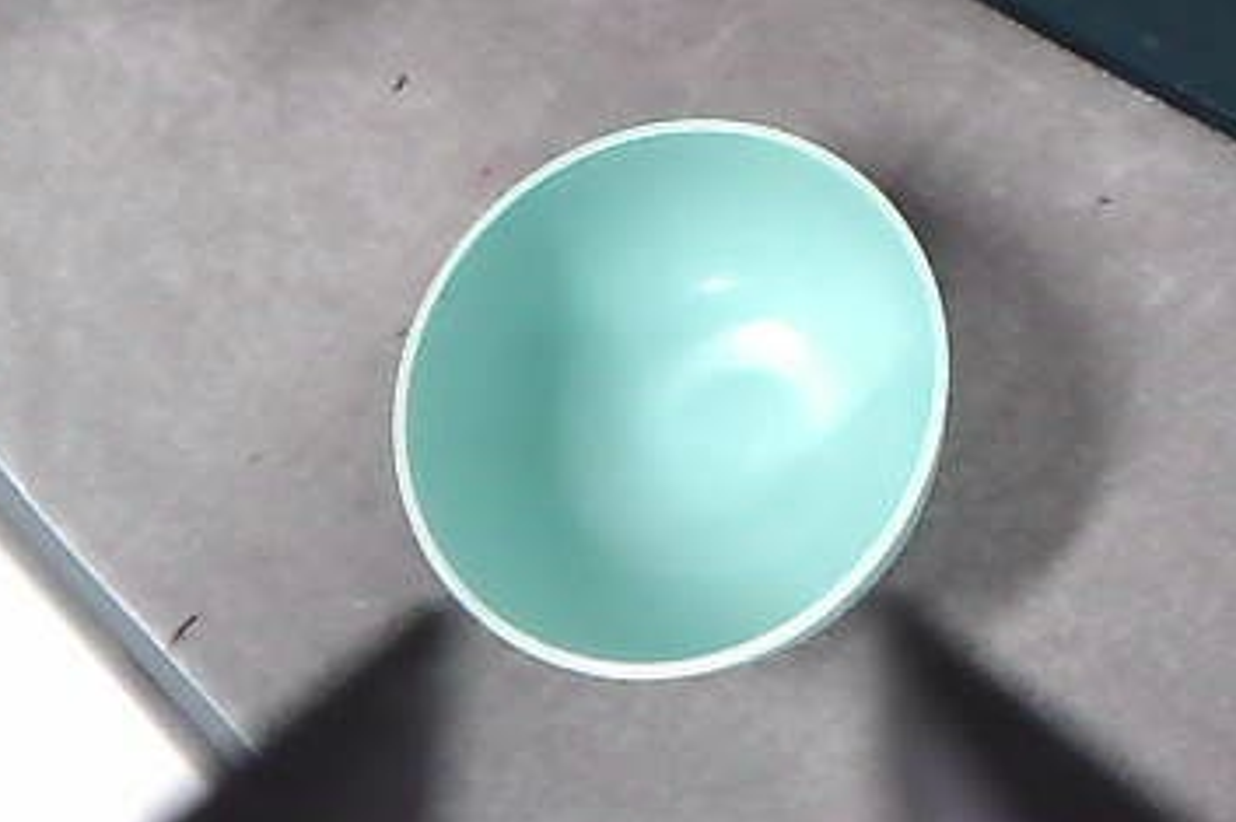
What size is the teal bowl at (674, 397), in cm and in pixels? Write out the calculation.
Real size: about 12.4 cm
Edges: (394, 425), (945, 375)
Size in the image = sqrt((945 - 394)^2 + (425 - 375)^2) = 553 px
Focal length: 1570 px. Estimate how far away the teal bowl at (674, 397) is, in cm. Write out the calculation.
Distance from the camera = focal length * real size / size in the image = 1570 * 12.4 / 553 = 35.2 cm
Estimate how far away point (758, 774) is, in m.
0.341
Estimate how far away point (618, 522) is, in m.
0.371
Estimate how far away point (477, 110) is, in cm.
43.5
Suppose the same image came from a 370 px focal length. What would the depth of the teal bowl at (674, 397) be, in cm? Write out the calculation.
Distance from the camera = focal length * real size / size in the image = 370 * 12.4 / 553 = 8.3 cm
